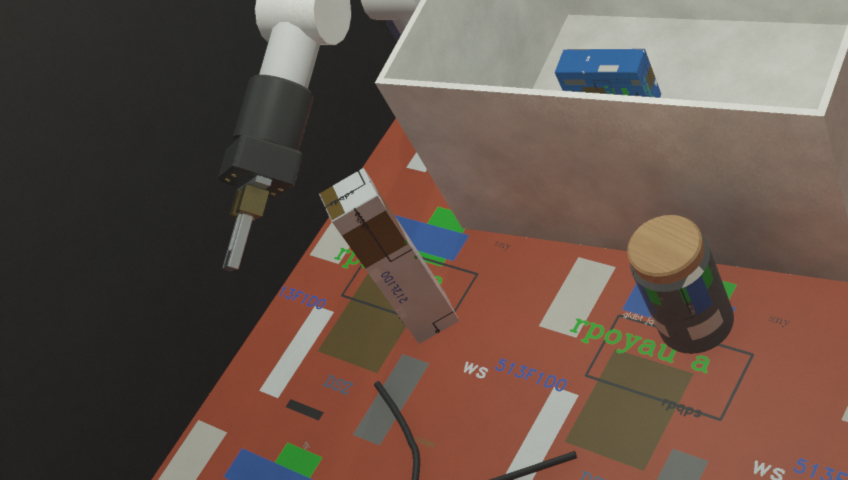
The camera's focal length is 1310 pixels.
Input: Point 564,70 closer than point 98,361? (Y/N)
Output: Y
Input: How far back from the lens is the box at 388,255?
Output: Looks like 1.2 m.
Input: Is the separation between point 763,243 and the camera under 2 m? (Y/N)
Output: Y
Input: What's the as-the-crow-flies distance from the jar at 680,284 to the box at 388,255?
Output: approx 0.3 m
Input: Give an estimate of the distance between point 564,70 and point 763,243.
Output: Around 0.3 m, point to point.
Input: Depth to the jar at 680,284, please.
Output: The jar at 680,284 sits about 1.1 m away.
